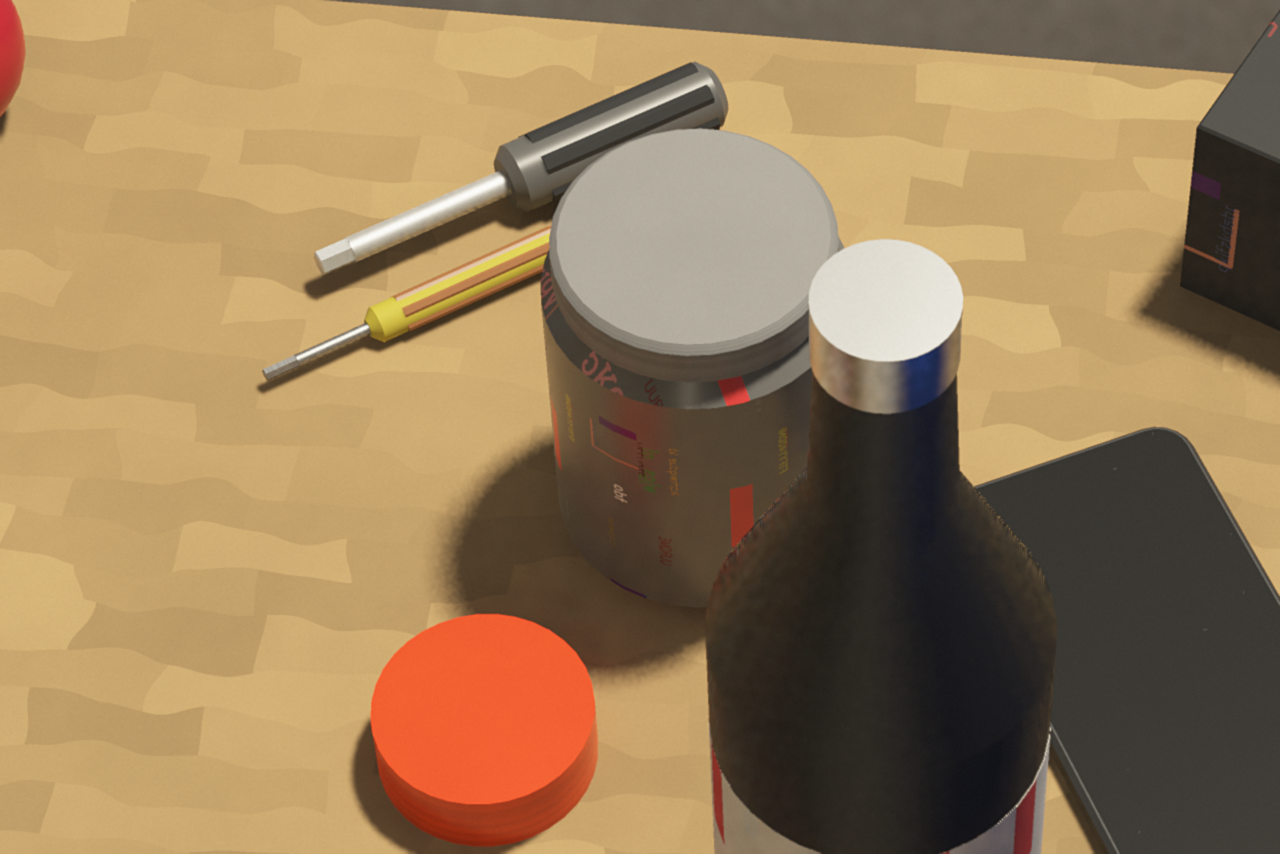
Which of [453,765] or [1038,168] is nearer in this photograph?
[453,765]

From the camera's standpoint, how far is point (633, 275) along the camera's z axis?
108.3cm

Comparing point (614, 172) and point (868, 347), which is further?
point (614, 172)

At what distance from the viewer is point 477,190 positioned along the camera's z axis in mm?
1232

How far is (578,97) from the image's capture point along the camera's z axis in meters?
1.270

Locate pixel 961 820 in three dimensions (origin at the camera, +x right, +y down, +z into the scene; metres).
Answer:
(0.069, 0.085, 0.934)

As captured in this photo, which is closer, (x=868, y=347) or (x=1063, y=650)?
(x=868, y=347)

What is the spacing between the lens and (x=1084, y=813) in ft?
3.663

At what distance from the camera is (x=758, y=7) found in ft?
4.513

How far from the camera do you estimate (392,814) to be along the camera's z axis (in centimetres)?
112.8

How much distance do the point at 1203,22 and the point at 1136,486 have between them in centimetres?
23.5

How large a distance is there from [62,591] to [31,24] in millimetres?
207

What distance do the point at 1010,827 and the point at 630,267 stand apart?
0.202 m

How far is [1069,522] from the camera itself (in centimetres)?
116.5

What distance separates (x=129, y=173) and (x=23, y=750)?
0.197 meters

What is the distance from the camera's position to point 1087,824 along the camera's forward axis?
1.119m

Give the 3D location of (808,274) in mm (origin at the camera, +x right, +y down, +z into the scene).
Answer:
(42, -38, 1082)
